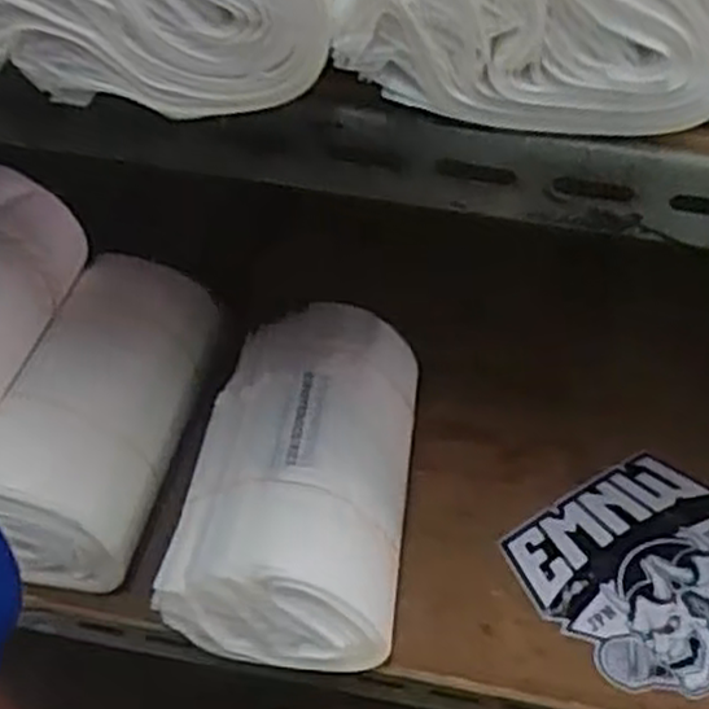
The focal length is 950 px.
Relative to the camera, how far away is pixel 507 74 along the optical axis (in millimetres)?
359

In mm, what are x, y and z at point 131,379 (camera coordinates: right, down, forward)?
(-164, 18, 713)

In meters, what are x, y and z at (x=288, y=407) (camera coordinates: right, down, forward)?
(-0.045, 0.036, 0.655)

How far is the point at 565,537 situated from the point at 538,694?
12.9cm

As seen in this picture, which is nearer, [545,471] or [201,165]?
[201,165]

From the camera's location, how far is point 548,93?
364mm

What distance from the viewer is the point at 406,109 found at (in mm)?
383

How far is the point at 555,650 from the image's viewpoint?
646 mm

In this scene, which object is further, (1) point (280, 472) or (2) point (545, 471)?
(2) point (545, 471)

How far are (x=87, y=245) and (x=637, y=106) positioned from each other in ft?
1.565

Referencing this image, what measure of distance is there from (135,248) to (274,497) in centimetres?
25.6

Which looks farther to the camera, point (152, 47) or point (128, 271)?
point (128, 271)

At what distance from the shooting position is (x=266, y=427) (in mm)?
651

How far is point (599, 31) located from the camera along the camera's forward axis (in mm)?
342

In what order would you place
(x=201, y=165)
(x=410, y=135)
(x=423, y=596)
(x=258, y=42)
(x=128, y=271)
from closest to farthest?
1. (x=258, y=42)
2. (x=410, y=135)
3. (x=201, y=165)
4. (x=423, y=596)
5. (x=128, y=271)

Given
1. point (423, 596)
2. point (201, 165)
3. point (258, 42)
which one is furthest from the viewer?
point (423, 596)

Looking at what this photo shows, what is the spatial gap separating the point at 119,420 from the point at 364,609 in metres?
0.229

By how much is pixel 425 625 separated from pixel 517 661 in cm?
6.6

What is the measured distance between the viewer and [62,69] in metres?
0.365

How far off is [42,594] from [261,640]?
164mm

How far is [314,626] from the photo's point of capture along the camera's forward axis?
1.953ft

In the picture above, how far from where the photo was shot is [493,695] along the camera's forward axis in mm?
633

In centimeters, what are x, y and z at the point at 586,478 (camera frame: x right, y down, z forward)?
(18.7, 10.0, 75.7)
